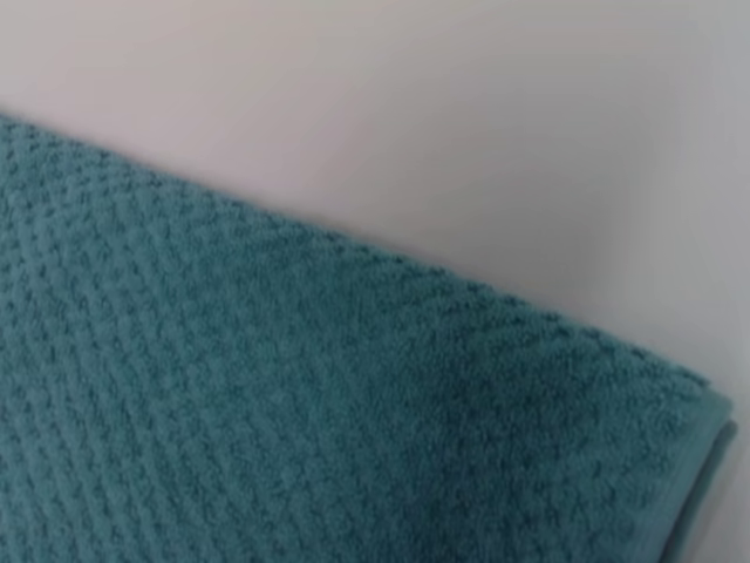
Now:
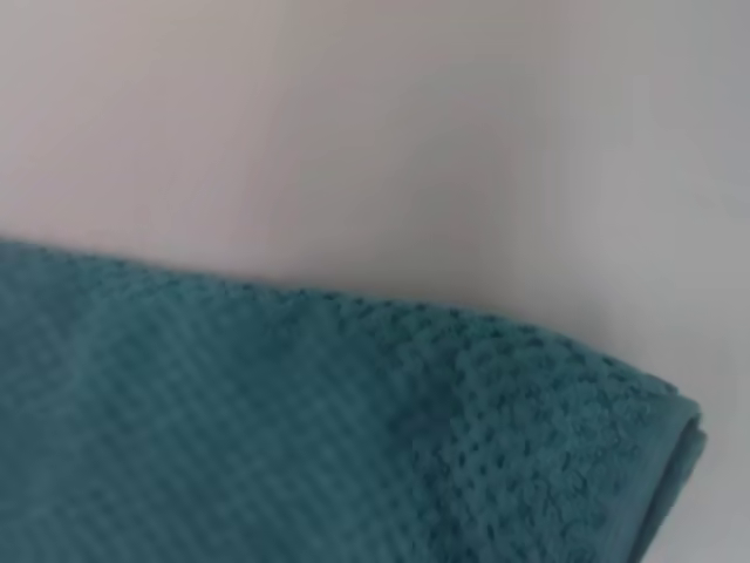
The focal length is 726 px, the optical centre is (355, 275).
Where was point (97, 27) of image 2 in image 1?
out of view
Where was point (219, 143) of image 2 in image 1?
out of view
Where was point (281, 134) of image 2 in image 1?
out of view
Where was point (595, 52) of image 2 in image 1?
out of view
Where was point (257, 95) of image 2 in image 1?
out of view
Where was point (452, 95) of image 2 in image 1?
out of view
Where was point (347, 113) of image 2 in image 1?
out of view
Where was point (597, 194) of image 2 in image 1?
out of view
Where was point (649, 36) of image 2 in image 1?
out of view
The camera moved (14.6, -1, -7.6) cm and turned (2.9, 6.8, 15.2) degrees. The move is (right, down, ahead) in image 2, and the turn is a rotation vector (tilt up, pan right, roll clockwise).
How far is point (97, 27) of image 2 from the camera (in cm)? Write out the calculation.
Match in image 1: out of view, so can't triangulate
Depth ≈ 29.7 cm
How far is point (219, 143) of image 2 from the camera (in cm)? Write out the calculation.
Match in image 1: out of view, so can't triangulate
Depth ≈ 28.9 cm
